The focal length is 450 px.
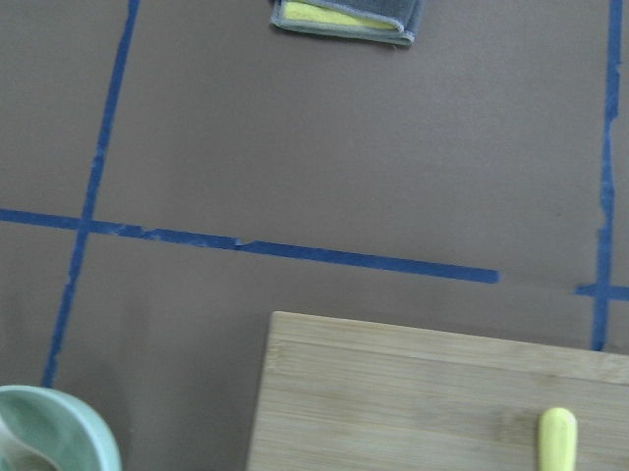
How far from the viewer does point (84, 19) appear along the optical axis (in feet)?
1.314

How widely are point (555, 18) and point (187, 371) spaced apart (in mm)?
403

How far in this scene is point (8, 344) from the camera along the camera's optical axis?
356 millimetres

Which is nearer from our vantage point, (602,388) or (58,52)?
(602,388)

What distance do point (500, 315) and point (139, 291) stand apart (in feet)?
0.899

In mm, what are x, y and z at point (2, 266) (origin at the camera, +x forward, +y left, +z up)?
(368, 254, -26)

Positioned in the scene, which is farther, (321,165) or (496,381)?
(321,165)

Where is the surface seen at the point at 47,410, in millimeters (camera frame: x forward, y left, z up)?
(304, 180, -119)

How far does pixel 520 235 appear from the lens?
0.339 metres

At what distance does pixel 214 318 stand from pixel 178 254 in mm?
58

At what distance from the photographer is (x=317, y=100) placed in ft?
1.214

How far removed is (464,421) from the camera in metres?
0.305

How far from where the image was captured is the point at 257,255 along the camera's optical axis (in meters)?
0.353

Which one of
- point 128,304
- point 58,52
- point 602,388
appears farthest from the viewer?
point 58,52

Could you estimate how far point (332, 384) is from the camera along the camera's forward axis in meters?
0.316

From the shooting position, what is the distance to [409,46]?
371 mm

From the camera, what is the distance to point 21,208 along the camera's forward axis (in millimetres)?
375

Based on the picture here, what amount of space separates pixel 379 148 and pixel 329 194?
5.4 cm

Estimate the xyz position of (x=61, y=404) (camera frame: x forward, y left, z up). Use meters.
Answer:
(0.289, 0.162, -0.109)

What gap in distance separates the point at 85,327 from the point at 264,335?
14.2cm

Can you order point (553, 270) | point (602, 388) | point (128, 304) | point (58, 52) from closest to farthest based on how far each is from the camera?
1. point (602, 388)
2. point (553, 270)
3. point (128, 304)
4. point (58, 52)

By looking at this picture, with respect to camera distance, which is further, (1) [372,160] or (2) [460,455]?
(1) [372,160]

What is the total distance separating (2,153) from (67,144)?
0.058m
